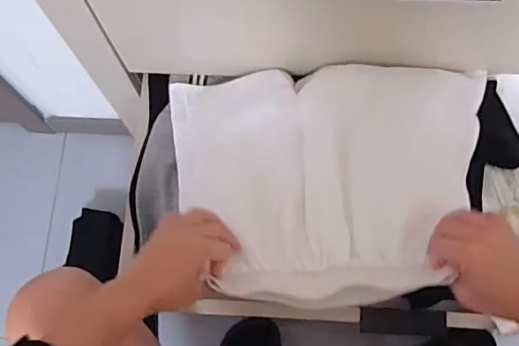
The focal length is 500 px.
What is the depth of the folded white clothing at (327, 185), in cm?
61.5
